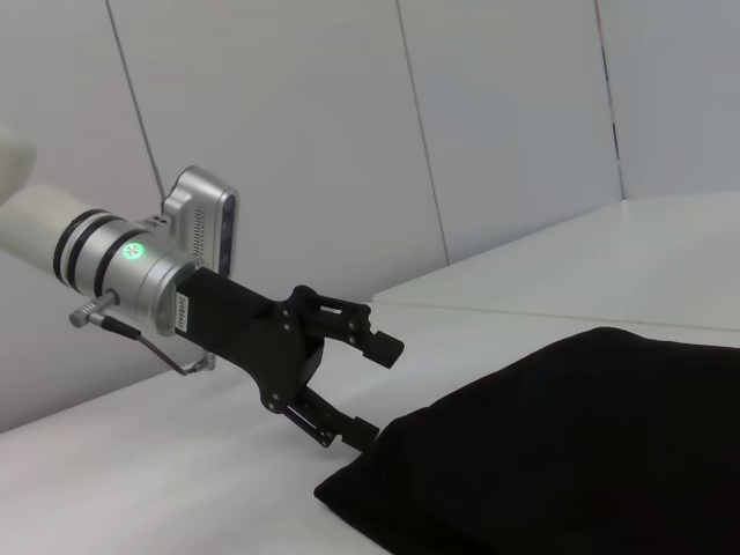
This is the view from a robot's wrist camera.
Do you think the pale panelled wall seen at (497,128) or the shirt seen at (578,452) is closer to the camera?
the shirt
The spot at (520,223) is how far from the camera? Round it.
113 centimetres
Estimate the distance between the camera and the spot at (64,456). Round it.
59 centimetres
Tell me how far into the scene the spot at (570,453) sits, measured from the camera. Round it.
39 centimetres
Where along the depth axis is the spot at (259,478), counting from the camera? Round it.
46 centimetres
